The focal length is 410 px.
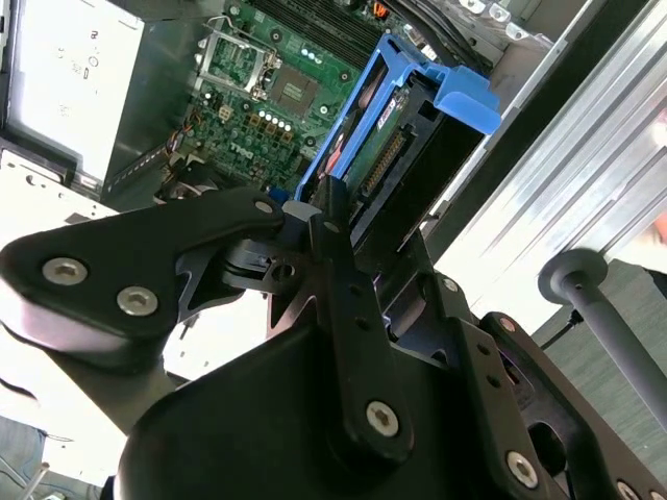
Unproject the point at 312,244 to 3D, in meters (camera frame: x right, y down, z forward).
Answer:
(-0.005, -0.001, 0.108)

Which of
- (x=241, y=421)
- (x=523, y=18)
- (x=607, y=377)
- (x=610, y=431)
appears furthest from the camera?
(x=607, y=377)

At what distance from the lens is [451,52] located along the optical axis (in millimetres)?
329

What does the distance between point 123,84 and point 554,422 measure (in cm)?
31.5

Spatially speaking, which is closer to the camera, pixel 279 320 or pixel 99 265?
pixel 99 265

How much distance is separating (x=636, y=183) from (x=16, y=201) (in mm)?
605

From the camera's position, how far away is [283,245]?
0.360 ft

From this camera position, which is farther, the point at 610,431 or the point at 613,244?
the point at 613,244

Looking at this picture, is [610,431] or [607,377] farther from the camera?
[607,377]

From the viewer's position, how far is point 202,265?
0.308 feet

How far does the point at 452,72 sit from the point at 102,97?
26.6 cm

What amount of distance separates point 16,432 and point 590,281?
2825 millimetres

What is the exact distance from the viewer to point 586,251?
49.7 cm

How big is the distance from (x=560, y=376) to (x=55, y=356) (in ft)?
0.36

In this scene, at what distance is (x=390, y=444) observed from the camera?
0.202ft

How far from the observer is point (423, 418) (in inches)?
3.02

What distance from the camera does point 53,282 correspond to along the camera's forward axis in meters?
0.06

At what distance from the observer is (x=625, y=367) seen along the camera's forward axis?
1.414 ft

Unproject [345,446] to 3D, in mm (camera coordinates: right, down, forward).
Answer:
(2, 30, 61)

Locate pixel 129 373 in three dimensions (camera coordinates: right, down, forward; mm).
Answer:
(-34, 21, 69)

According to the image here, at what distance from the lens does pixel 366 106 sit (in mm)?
164

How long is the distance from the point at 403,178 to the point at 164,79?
0.29 metres

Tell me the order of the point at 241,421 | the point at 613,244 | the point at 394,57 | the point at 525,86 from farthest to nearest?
the point at 613,244, the point at 525,86, the point at 394,57, the point at 241,421
